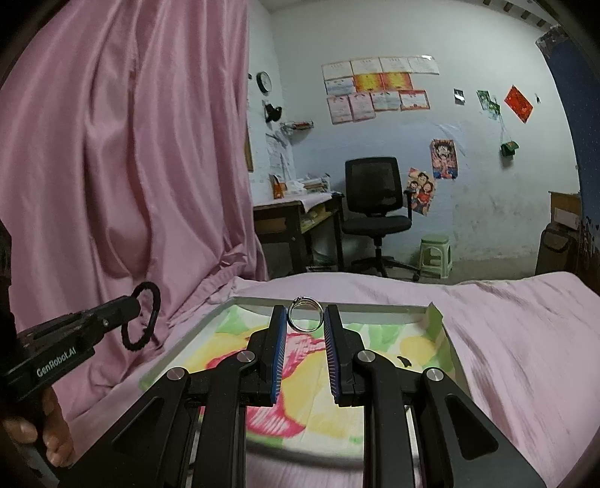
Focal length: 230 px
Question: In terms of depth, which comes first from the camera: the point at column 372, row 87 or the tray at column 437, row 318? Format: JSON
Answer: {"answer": "tray at column 437, row 318"}

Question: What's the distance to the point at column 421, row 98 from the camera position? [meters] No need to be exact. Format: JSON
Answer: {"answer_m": 1.5}

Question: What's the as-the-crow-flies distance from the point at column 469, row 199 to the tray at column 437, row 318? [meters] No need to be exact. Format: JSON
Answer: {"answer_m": 2.0}

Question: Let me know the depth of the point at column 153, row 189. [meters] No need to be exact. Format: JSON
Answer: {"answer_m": 0.6}

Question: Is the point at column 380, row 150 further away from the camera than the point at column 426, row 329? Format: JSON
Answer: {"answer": true}

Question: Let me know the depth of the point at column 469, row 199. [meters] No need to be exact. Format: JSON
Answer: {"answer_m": 1.7}

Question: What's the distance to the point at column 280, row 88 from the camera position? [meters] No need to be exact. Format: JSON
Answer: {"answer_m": 1.8}

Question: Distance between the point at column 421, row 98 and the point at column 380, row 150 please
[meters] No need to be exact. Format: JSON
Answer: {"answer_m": 0.7}

